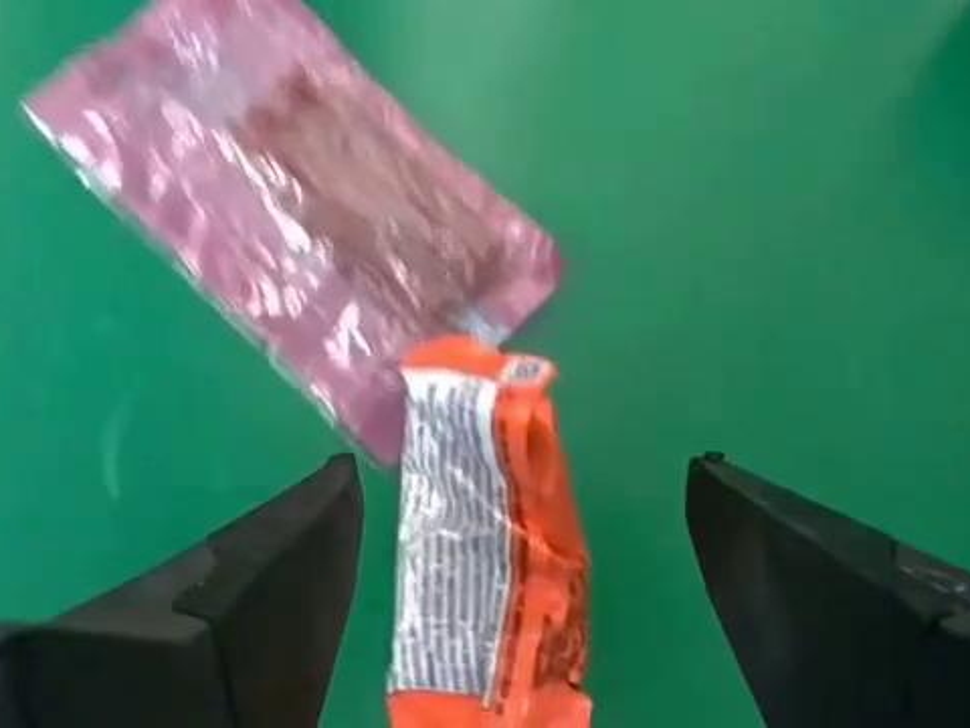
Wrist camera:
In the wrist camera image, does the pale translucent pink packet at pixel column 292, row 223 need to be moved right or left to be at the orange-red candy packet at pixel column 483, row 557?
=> right
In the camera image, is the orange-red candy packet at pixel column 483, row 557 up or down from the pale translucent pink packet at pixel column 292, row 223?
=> down
